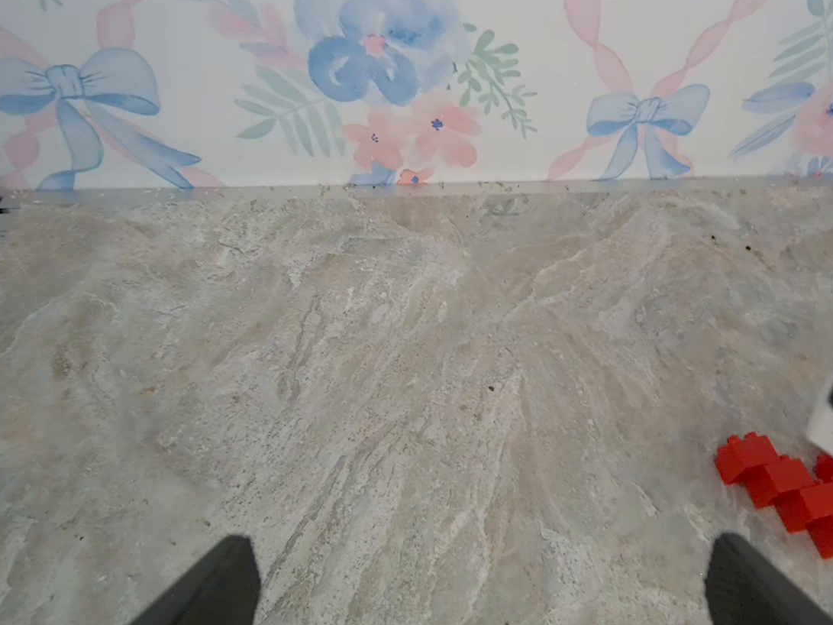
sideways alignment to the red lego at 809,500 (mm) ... 227 right
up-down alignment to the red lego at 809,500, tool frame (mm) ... 213 down
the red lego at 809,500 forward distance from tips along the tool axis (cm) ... 19
